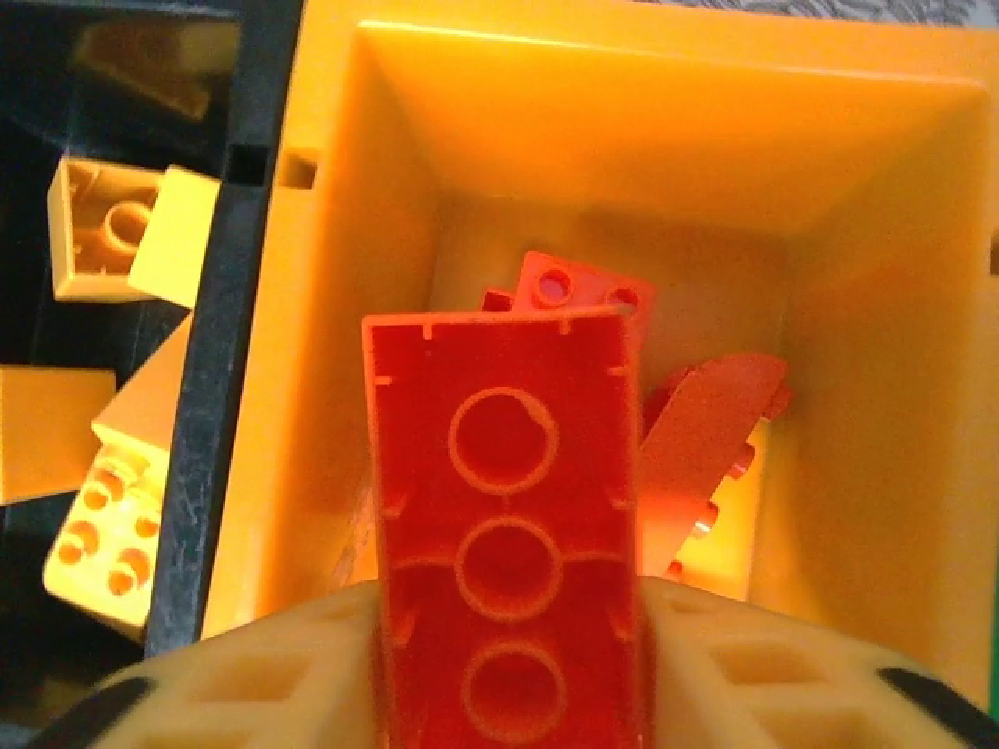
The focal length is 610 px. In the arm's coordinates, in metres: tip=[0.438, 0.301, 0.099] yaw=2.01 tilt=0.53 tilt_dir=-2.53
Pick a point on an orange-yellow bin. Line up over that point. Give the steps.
Orange-yellow bin: pixel (305, 314)
Spot straight below the gripper: (511, 606)
Gap right in the picture ≈ -0.032 m
Gap up in the picture ≈ 0.046 m
Picture right, in the arm's axes = (cos(yaw), sin(yaw)) = (cos(2.01), sin(2.01)) = (-0.425, 0.905)
Picture up, in the arm's axes = (-sin(yaw), cos(yaw)) = (-0.905, -0.425)
Move = gap right * picture right + gap up * picture up = -0.032 * (-0.425, 0.905) + 0.046 * (-0.905, -0.425) = (-0.028, -0.049) m
New position = tip + move = (0.438, 0.301) + (-0.028, -0.049) = (0.410, 0.252) m
Distance to move = sqrt((-0.028)^2 + (-0.049)^2) = 0.056 m
Lined up before moving (within 0.02 m)? 0.056 >= 0.02, so no
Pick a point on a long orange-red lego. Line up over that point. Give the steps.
Long orange-red lego: pixel (501, 515)
Spot straight below the gripper: (511, 606)
Gap right in the picture ≈ 0.001 m
Gap up in the picture ≈ 0.016 m
Picture right, in the arm's axes = (cos(yaw), sin(yaw)) = (cos(2.01), sin(2.01)) = (-0.425, 0.905)
Picture up, in the arm's axes = (-sin(yaw), cos(yaw)) = (-0.905, -0.425)
Move = gap right * picture right + gap up * picture up = 0.001 * (-0.425, 0.905) + 0.016 * (-0.905, -0.425) = (-0.015, -0.006) m
New position = tip + move = (0.438, 0.301) + (-0.015, -0.006) = (0.423, 0.295) m
Distance to move = sqrt((-0.015)^2 + (-0.006)^2) = 0.016 m
Lined up before moving (within 0.02 m)? 0.016 < 0.02, so yes
